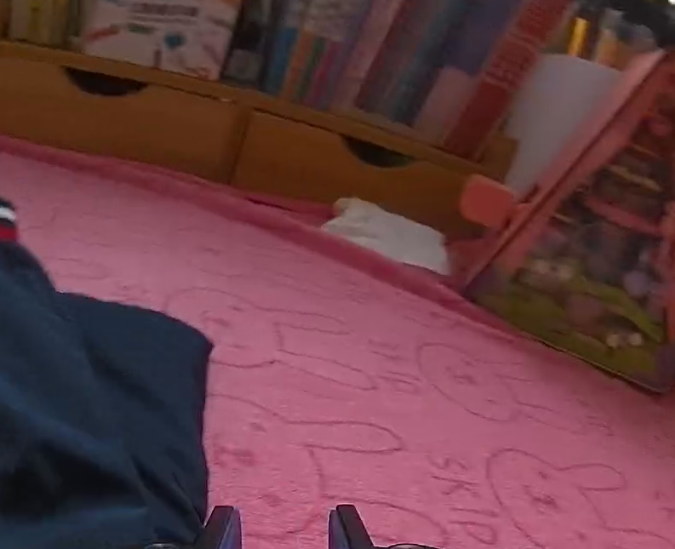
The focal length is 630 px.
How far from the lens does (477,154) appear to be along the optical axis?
606 mm

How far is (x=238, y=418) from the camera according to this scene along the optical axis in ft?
0.776

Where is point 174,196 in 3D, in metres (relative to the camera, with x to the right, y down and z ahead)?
(-0.123, -0.062, 0.474)

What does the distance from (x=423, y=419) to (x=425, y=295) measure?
172 millimetres

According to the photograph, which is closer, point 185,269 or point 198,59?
point 185,269

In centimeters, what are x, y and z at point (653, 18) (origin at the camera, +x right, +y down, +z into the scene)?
(31.2, -26.3, 54.1)

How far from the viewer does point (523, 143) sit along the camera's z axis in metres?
0.571

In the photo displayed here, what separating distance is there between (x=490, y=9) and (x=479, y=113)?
105 mm

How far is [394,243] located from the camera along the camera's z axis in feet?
1.588

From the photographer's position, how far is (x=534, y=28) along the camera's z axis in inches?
22.49

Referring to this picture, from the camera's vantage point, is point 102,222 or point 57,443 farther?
point 102,222

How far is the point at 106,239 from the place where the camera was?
357 mm

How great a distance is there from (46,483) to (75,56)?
44.3 cm

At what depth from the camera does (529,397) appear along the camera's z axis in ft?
1.145

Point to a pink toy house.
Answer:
(613,226)

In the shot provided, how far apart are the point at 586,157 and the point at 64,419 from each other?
378 mm

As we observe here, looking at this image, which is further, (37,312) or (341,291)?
(341,291)

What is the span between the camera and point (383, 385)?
302 mm
